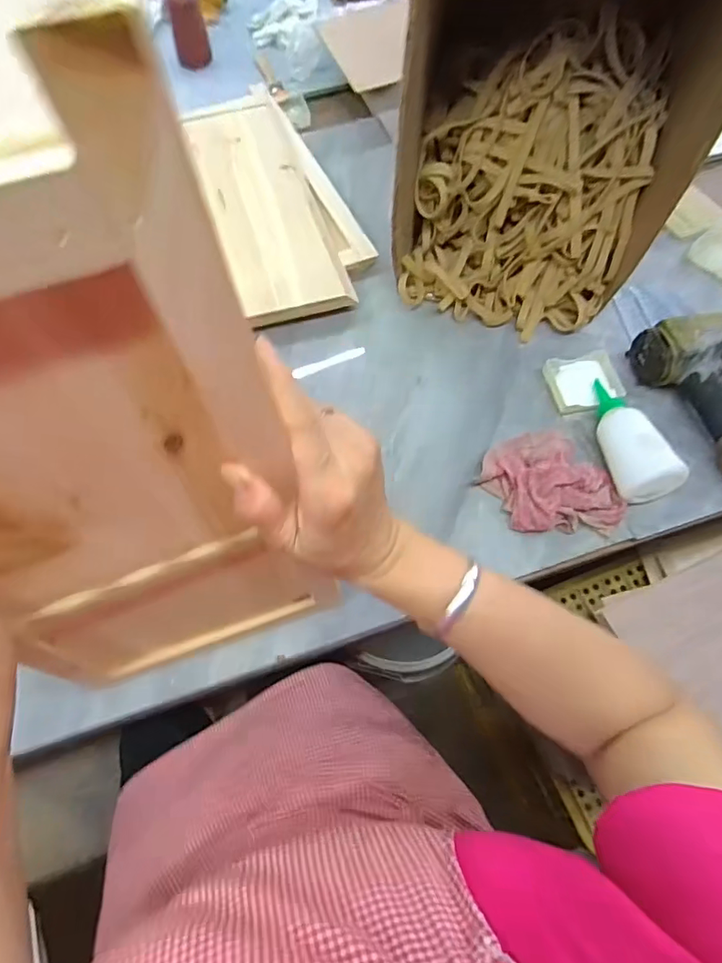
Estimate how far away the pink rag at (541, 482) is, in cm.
54.3
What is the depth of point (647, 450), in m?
0.521
